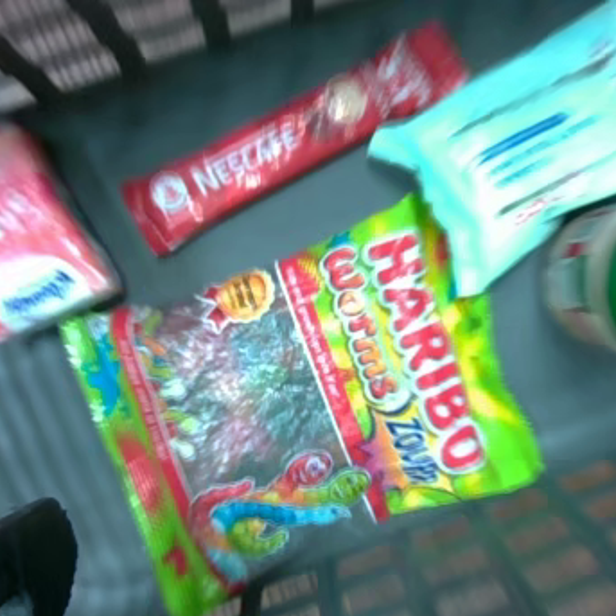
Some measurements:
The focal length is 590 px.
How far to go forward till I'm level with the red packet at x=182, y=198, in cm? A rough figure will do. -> 18 cm
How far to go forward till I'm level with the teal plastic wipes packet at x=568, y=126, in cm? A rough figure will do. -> 19 cm
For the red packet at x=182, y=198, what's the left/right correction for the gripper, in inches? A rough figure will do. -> 3 in to the left
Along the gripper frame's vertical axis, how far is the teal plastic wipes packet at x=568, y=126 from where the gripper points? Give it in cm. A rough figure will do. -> 4 cm up
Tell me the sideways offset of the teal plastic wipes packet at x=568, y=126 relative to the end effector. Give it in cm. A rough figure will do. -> 8 cm to the right
